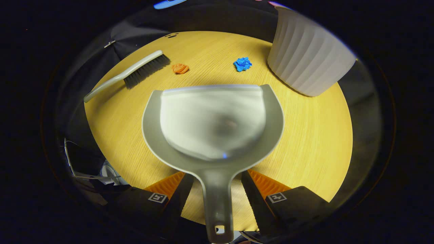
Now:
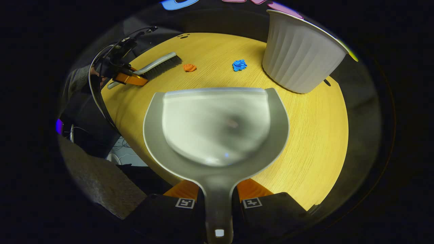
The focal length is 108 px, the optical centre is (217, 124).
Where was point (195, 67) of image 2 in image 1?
[187, 68]
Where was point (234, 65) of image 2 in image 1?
[236, 64]
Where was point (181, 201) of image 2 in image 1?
on the gripper
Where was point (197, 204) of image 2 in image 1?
on the gripper
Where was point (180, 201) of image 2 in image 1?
on the gripper
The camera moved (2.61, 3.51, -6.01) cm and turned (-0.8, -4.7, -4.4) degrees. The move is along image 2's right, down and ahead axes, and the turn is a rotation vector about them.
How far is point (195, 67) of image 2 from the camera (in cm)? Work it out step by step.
Same point in image 1: (187, 68)
Lens distortion: too large to triangulate
Depth ≈ 27.2 cm
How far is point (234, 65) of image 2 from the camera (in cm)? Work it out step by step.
Same point in image 1: (236, 64)
Lens distortion: too large to triangulate
Depth ≈ 26.5 cm
